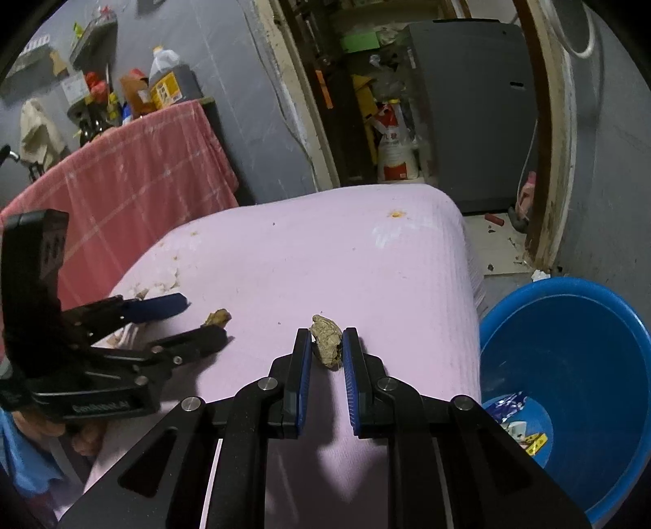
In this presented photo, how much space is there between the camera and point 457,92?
2.076 ft

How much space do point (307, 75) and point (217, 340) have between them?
0.669m

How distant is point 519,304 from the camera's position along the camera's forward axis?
0.198 metres

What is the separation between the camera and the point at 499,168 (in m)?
0.775

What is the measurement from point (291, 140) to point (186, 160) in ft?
0.915

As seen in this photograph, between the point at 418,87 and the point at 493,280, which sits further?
the point at 418,87

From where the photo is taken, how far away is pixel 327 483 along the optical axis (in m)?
0.074

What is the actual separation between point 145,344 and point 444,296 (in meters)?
0.225

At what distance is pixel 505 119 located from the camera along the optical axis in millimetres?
630

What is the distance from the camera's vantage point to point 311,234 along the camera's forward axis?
8.79 inches

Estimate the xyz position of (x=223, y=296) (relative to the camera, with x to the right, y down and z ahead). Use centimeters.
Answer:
(-8.3, 2.1, 19.6)

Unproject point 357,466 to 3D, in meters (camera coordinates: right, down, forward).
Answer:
(0.014, 0.079, 0.077)

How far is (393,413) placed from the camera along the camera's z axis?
2.62 inches

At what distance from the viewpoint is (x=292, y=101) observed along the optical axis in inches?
20.61

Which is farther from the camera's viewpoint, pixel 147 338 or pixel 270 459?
pixel 147 338

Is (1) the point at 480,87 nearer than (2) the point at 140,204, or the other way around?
(2) the point at 140,204

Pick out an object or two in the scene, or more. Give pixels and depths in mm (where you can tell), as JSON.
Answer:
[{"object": "pale crumpled scrap", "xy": [327, 341], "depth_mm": 122}, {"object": "red checked cloth", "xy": [122, 182], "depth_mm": 329}, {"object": "blue basin", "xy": [569, 366]}, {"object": "tabletop", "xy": [326, 252], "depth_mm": 194}]

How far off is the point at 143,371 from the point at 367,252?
0.160 m
